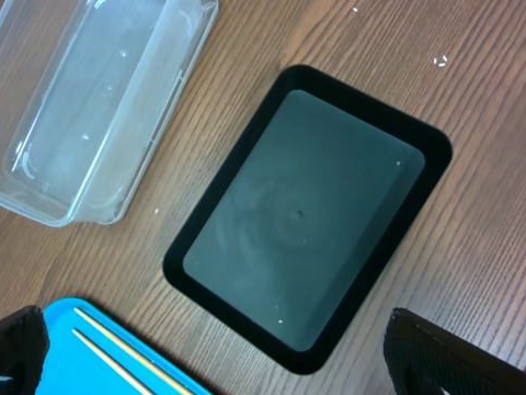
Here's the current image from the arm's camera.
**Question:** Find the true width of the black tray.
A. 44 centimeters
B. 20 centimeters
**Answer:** B

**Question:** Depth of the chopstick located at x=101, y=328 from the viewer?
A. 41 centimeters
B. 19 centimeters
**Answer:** A

